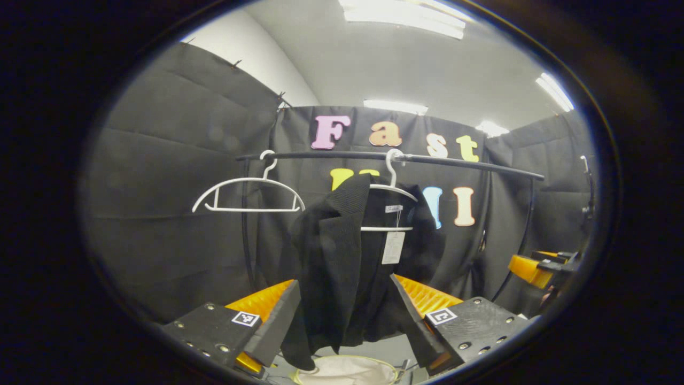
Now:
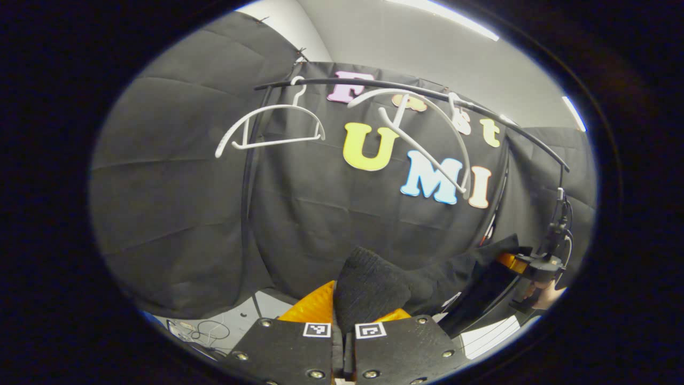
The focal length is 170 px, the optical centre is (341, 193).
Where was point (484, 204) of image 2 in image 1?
[470, 221]
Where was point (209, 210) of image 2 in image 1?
[223, 254]
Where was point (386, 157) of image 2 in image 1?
hidden
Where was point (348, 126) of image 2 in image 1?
[333, 172]
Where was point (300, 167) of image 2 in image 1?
[296, 214]
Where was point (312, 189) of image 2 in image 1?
hidden
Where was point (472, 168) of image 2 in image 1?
[453, 190]
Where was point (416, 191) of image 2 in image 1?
hidden
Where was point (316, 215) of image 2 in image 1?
hidden
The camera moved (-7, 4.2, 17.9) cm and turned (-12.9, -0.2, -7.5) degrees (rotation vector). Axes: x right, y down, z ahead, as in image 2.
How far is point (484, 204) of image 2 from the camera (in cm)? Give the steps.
In image 1: (470, 221)
Lens distortion: too large to triangulate
Estimated depth ≈ 90.7 cm
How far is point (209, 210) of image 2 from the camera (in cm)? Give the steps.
In image 1: (223, 254)
Lens distortion: too large to triangulate
Estimated depth ≈ 69.4 cm
